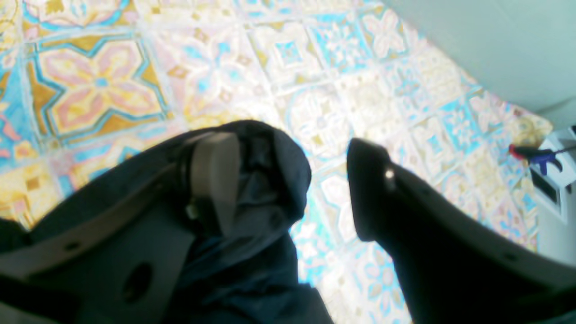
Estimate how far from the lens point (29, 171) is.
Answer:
Approx. 15.2 cm.
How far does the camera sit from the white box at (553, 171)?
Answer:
Approx. 54.2 cm.
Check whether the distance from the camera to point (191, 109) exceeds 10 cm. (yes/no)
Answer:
Yes.
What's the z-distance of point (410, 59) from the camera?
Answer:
Approx. 36.1 cm.
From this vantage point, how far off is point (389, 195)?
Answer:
Approx. 7.7 cm.
